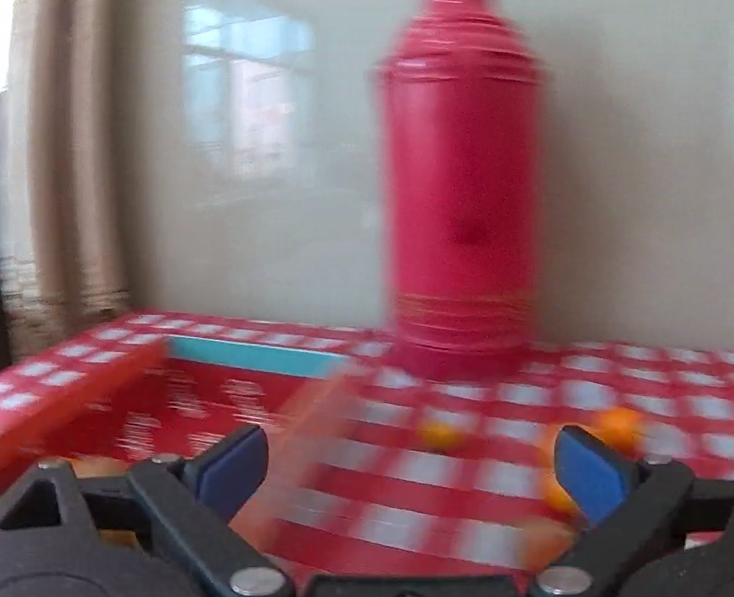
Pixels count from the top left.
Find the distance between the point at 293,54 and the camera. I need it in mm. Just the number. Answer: 596
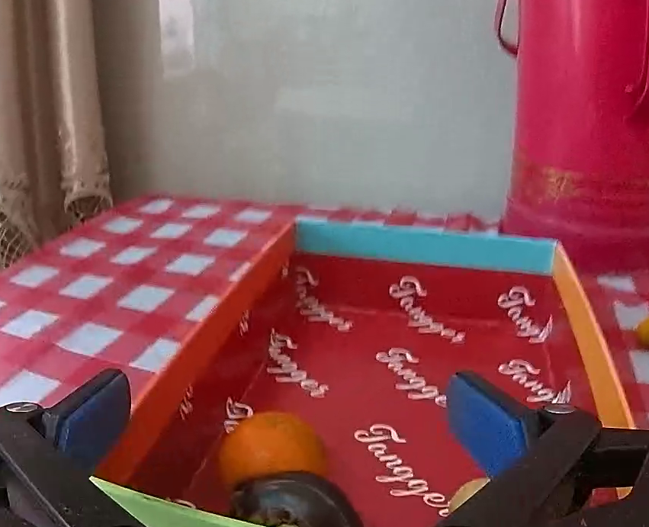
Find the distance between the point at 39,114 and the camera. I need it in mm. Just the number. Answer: 578
